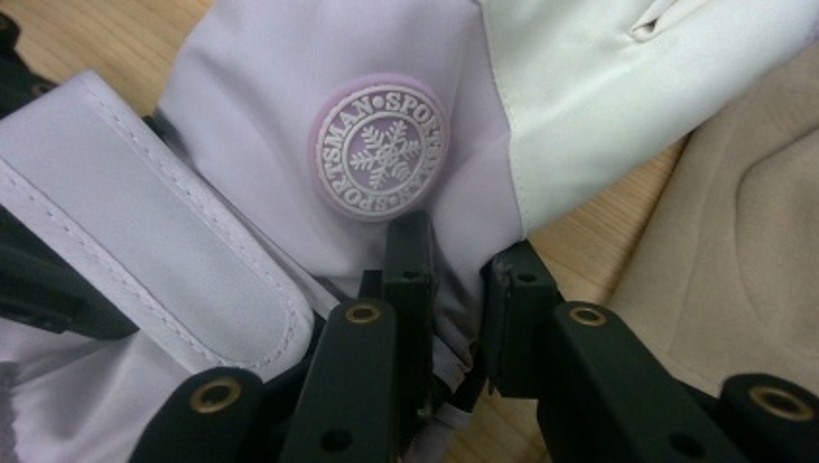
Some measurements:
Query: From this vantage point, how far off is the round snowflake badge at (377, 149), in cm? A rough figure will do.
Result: 8 cm
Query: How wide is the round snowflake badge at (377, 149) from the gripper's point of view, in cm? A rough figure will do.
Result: 3 cm
